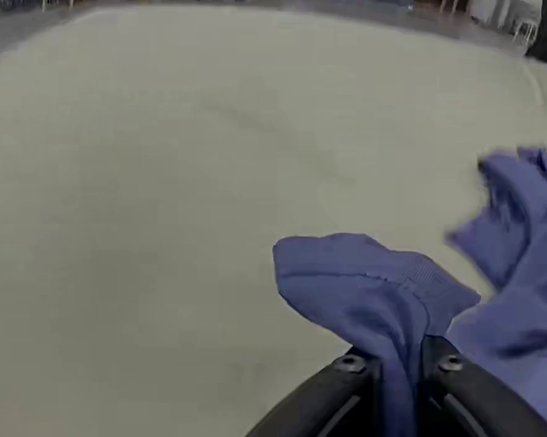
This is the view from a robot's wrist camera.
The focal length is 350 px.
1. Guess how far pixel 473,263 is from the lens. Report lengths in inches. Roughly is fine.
Around 12 in.
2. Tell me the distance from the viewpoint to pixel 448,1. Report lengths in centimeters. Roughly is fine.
Somewhere near 576 cm.
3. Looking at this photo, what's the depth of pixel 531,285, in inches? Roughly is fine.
It's roughly 10 in from the lens.
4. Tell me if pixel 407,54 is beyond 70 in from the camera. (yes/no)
no
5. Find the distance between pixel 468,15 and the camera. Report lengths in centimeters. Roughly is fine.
558 cm or so.
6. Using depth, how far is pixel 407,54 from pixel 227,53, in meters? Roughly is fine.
Somewhere around 0.49 m.
